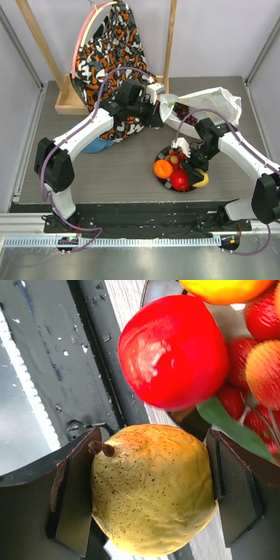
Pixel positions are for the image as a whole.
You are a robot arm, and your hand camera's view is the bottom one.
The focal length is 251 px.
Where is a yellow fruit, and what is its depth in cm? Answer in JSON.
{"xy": [151, 490], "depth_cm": 11.1}
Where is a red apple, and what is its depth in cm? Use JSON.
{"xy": [173, 349], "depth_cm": 14.8}
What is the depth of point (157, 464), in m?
0.115
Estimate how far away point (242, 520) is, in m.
0.092
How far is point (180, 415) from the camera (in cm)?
23.3
